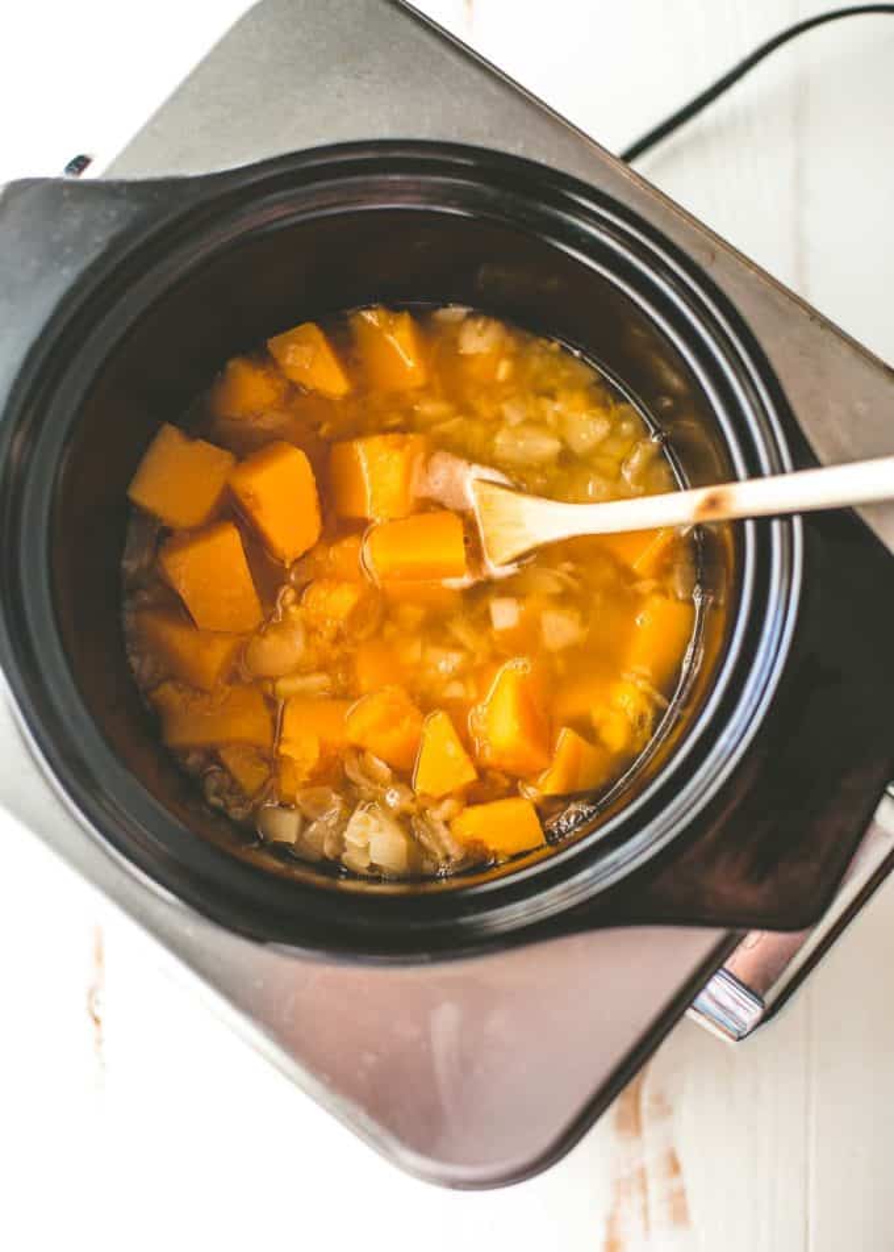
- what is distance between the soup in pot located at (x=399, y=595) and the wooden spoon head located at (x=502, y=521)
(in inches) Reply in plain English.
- Straight-line distance, the soup in pot located at (x=399, y=595) to the wooden spoon head located at (x=502, y=521): 1.8 in.
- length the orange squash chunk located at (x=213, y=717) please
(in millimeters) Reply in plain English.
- Taking its longest dimension, the orange squash chunk located at (x=213, y=717) measures about 40 mm.
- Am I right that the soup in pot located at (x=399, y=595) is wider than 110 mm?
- yes
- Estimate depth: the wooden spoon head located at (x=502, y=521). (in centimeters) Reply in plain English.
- Measured from the camera, the wooden spoon head located at (x=502, y=521) is 63.0 cm away.
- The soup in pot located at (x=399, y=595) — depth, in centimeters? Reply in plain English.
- In this image, the depth of the soup in pot located at (x=399, y=595) is roughly 64.3 cm.
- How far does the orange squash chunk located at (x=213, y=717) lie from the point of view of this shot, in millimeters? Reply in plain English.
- Seen from the camera, the orange squash chunk located at (x=213, y=717) lies at a depth of 634 mm.
